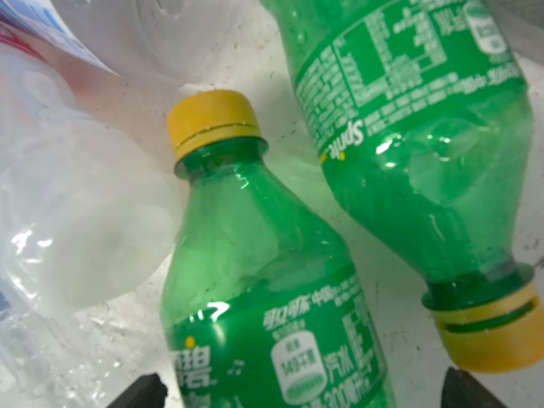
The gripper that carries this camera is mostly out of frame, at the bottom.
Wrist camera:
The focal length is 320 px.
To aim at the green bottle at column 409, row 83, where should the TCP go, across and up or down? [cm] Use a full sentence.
To center the green bottle at column 409, row 83 on the tool axis, the gripper moves 3 centimeters to the right and 8 centimeters up.
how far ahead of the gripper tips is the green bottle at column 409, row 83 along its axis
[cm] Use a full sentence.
In the gripper's forward direction, the gap from the tips to the green bottle at column 409, row 83 measures 2 centimeters.
